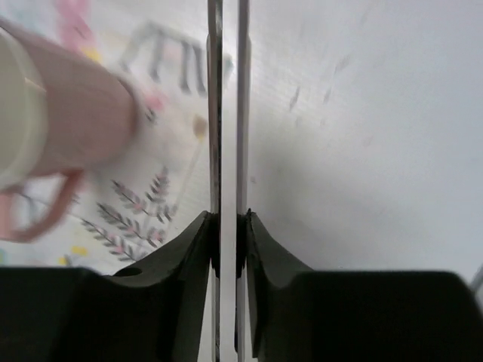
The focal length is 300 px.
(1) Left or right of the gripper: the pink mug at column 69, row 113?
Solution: left
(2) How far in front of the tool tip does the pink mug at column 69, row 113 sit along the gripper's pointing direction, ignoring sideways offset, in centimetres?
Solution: ~4.4 cm
